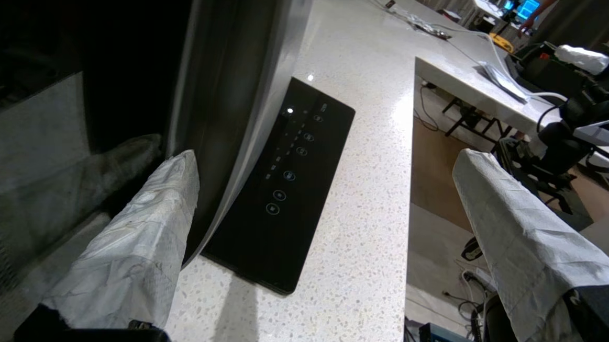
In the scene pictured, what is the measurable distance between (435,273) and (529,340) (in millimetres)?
1519

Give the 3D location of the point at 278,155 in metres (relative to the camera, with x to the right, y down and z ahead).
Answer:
(-0.028, -0.016, 0.357)

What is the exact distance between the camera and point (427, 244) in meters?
1.559

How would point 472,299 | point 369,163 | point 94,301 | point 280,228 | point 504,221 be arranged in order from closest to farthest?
point 94,301, point 504,221, point 280,228, point 369,163, point 472,299

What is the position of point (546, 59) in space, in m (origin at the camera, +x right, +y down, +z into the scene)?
(0.618, -0.284, 0.887)

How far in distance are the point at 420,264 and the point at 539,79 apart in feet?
2.825

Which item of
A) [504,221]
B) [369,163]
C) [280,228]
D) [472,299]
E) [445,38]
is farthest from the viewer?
[472,299]

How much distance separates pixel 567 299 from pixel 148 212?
0.098 metres

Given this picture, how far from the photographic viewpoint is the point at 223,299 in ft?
0.796

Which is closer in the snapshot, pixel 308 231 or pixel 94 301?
pixel 94 301

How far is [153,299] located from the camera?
0.079m

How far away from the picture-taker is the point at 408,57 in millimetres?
720

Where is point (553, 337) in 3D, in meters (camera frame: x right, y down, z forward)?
(0.054, 0.036, 0.073)

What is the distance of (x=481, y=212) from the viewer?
0.351 ft

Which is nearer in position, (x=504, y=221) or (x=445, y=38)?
(x=504, y=221)

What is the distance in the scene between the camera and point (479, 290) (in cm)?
149.6

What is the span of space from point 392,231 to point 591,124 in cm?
41.1

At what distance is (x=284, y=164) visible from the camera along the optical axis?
0.352m

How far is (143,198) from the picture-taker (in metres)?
0.094

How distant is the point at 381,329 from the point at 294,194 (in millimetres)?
140

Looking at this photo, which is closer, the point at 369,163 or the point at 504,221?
the point at 504,221

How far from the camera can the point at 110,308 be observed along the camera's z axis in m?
0.066
